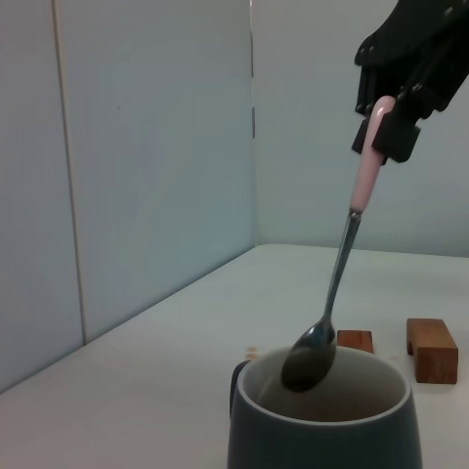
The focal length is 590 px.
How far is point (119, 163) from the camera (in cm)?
59.5
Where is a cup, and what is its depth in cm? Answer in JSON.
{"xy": [323, 425], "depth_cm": 23.7}
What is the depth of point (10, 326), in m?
0.480
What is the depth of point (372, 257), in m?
0.814
